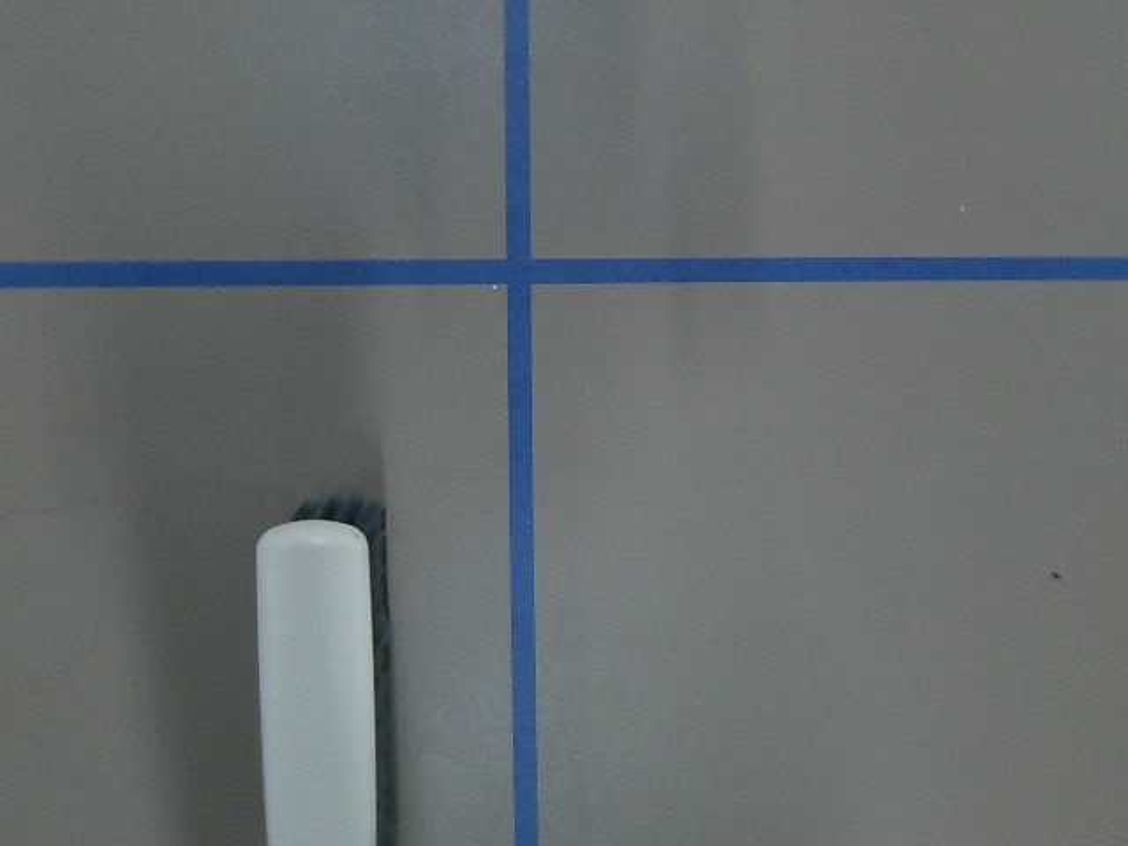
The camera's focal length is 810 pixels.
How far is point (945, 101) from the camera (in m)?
0.34
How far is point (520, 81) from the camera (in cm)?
32.5
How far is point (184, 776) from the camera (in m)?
0.33
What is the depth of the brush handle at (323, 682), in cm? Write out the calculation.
Physical span ≈ 3.8 cm
Edge pixels: (259, 684), (372, 682)
Span in pixels = √((372 - 259)² + (684 - 682)²) = 113 px
Distance from the camera = focal length × physical span / span in pixels = 810 × 3.8 / 113 = 27.2 cm
